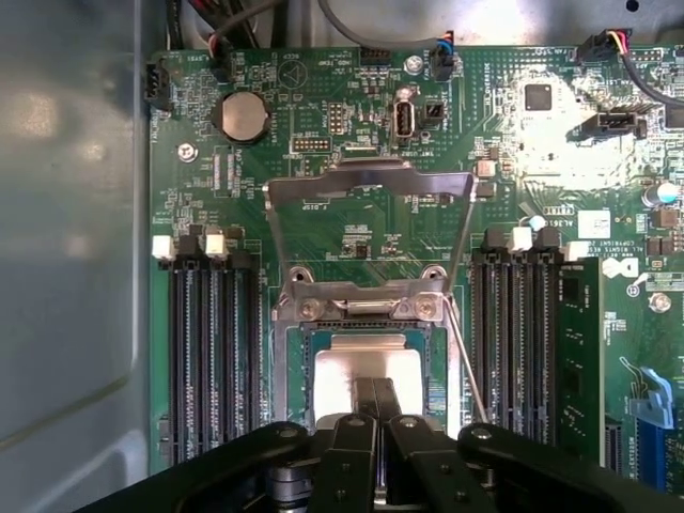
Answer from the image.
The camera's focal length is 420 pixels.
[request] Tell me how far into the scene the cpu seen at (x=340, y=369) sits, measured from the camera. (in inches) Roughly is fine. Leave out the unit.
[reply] 7
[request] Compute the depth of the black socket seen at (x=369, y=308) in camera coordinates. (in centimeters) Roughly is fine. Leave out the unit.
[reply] 17
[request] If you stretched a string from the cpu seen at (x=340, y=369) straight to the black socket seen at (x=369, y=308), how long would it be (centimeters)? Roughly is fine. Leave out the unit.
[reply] 3
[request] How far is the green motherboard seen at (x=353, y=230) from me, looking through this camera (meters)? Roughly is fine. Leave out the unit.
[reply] 0.18
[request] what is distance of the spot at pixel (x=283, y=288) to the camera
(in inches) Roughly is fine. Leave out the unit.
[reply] 7
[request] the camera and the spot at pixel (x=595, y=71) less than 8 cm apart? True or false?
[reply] false
